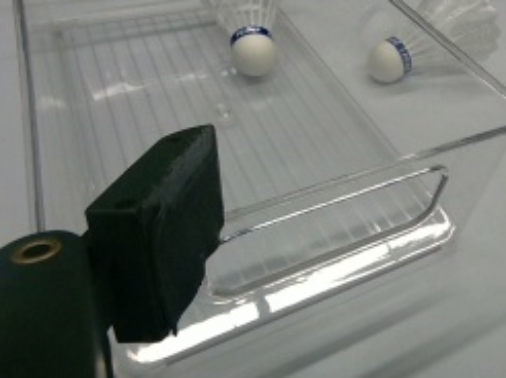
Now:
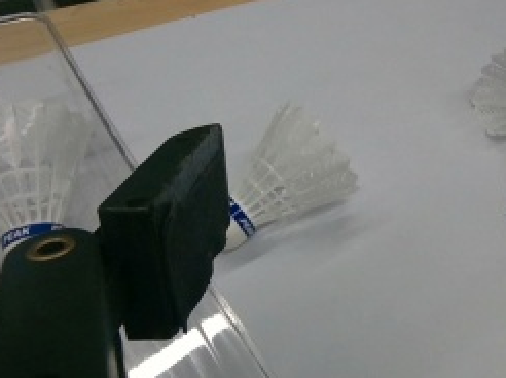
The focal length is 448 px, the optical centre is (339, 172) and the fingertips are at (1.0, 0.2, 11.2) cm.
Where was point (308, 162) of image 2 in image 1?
[463, 13]
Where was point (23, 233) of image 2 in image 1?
[244, 32]
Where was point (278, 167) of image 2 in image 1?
[437, 17]
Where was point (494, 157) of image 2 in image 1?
out of view
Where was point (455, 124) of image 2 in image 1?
out of view
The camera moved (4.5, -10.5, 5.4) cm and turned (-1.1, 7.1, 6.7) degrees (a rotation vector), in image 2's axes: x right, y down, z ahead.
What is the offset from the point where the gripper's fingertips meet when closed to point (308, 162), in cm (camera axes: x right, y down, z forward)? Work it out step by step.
In image 1: (463, 13)
Lens distortion: small
Corrected for the turn = (463, 13) rotated by (1.1, -7.1, -6.7) degrees = (386, -3)
Shift in y = -3 - 162 = -165 px
Pixels from centre = -3 - 172 = -175 px
Depth = (focal length * move down - pixels from centre * move ahead) / shift = (448 * (-10.5) - (-175) * 5.4) / (-165) = (-4704 - (-945)) / (-165) = -3759 / (-165) = 22.8 cm
Right of the camera = (x - centre x) * depth / focal length = (308 - 339) * 22.8 / 448 = -1.6 cm
Down from the camera = (y - centre y) * depth / focal length = (162 - 172) * 22.8 / 448 = -0.5 cm
Offset = (right, down, depth) - fingertips = (-1.6, -0.5, 22.8) - (1.0, 0.2, 11.2) = (-2.6, -0.7, 11.6) cm
Between the fingers? no
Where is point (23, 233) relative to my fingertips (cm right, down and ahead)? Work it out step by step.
In image 1: (244, 32)
Lens distortion: small
Corrected for the turn = (244, 32) rotated by (1.1, -7.1, -6.7) degrees = (166, 33)
Shift in y = 33 - 233 = -200 px
Pixels from centre = 33 - 172 = -139 px
Depth = (focal length * move down - pixels from centre * move ahead) / shift = (448 * (-10.5) - (-139) * 5.4) / (-200) = (-4704 - (-750.6)) / (-200) = -3953.4 / (-200) = 19.8 cm
Right of the camera = (x - centre x) * depth / focal length = (23 - 339) * 19.8 / 448 = -14.0 cm
Down from the camera = (y - centre y) * depth / focal length = (233 - 172) * 19.8 / 448 = 2.7 cm
Offset = (right, down, depth) - fingertips = (-14.0, 2.7, 19.8) - (1.0, 0.2, 11.2) = (-15.0, 2.5, 8.6) cm
Between the fingers? no
